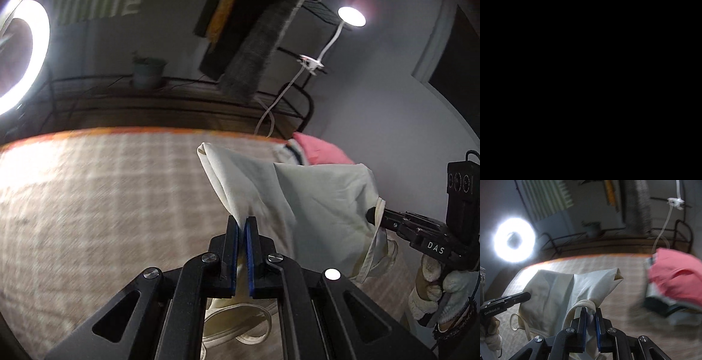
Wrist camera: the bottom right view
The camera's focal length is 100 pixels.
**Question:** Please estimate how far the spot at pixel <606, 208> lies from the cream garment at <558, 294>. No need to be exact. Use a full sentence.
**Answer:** The estimated distance from the cream garment at <558, 294> to the spot at pixel <606, 208> is 124 cm.

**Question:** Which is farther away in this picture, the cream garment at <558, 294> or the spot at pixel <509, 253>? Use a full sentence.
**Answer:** For the cream garment at <558, 294> versus the spot at pixel <509, 253>, the deeper object is the spot at pixel <509, 253>.

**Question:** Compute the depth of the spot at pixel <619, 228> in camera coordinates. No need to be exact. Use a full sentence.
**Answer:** The spot at pixel <619, 228> appears at a camera distance of 89 cm.

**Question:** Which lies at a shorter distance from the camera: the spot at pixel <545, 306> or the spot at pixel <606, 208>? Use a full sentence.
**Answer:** Comparing the spot at pixel <545, 306> and the spot at pixel <606, 208>, the smaller distance from the camera belongs to the spot at pixel <545, 306>.

